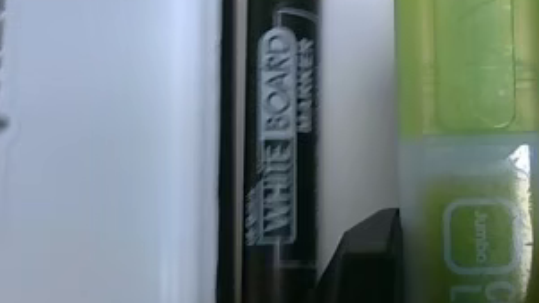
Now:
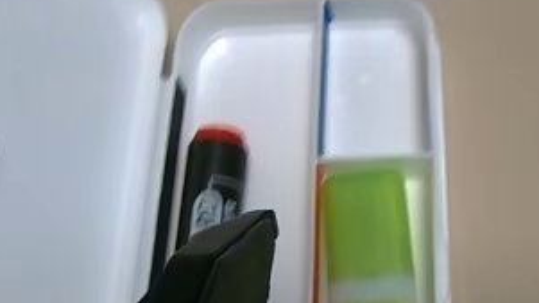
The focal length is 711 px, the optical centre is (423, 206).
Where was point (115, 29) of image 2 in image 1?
out of view
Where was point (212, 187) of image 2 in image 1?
[281, 24]
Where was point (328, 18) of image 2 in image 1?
out of view
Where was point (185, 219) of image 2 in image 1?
[252, 62]
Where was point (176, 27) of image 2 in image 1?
out of view
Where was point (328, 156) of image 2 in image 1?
out of view
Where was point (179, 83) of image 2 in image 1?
out of view
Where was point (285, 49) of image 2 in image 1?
out of view
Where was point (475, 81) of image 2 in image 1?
out of view
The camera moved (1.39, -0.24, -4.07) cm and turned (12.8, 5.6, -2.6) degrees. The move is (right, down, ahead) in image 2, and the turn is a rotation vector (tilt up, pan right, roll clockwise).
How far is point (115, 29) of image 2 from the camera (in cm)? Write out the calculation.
Match in image 1: out of view, so can't triangulate
Depth by eye ≈ 21.9 cm
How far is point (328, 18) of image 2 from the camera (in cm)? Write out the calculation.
Match in image 1: out of view, so can't triangulate
Depth by eye ≈ 24.4 cm
